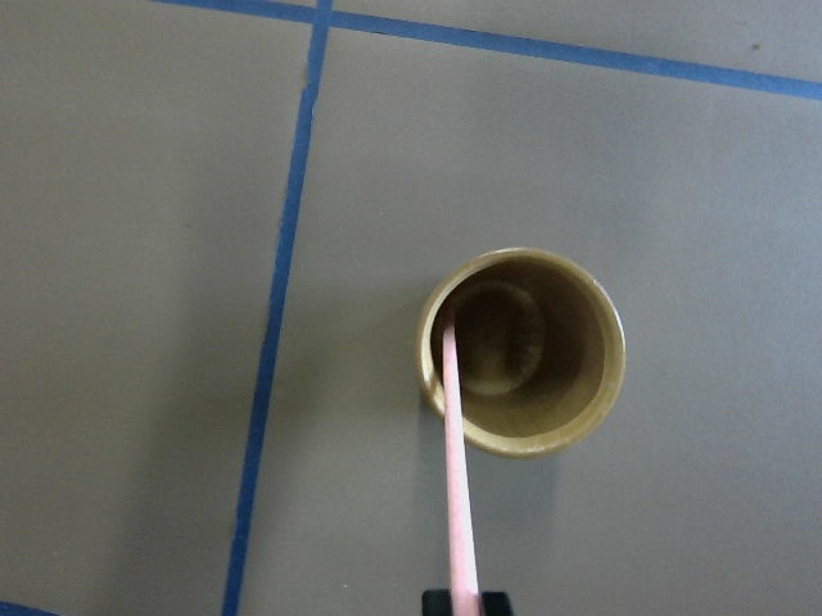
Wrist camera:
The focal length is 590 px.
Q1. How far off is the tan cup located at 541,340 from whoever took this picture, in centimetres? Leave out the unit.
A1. 33.9

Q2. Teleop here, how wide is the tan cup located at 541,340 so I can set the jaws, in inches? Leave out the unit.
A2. 3.5

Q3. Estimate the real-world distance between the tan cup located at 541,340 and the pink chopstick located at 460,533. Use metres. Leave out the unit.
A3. 0.189

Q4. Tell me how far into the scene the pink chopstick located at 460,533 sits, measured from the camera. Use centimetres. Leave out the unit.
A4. 16.5

